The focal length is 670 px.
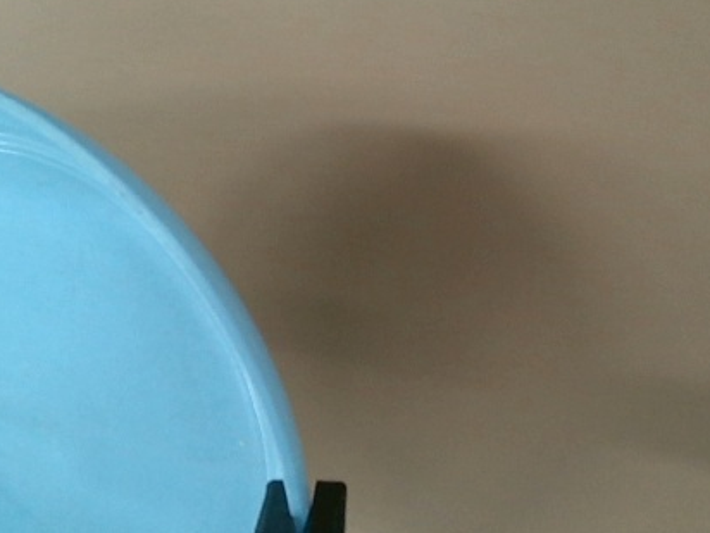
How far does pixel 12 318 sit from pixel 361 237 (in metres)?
0.144

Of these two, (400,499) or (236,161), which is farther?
(400,499)

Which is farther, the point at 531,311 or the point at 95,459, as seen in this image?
the point at 531,311

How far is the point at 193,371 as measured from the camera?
0.174 m

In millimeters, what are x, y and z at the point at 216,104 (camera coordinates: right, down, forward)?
(-63, -73, 303)

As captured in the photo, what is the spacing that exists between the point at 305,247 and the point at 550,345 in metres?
0.116

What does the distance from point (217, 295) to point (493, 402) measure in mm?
183

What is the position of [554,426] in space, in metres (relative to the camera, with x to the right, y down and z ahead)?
(0.084, 0.068, 0.281)

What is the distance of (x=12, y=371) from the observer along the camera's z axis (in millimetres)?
206

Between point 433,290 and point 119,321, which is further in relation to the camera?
point 433,290

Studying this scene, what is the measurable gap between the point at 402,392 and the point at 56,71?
0.235m

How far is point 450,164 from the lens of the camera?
265 mm

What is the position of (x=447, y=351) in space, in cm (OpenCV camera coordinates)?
(4.0, 3.7, 29.2)

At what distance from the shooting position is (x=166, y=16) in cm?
29.9

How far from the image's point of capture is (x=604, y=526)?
0.286 meters

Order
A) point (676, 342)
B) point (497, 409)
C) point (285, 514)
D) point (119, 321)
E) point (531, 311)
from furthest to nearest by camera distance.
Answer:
1. point (497, 409)
2. point (531, 311)
3. point (676, 342)
4. point (119, 321)
5. point (285, 514)

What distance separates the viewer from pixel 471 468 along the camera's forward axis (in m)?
0.306

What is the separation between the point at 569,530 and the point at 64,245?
0.791 feet

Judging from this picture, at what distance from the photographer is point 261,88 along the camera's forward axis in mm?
291

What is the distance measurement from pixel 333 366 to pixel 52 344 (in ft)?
0.495

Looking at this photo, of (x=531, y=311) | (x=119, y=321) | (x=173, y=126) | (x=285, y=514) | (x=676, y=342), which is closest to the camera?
(x=285, y=514)

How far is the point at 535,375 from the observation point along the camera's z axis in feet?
0.911

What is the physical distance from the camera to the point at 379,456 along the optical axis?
32.7 cm
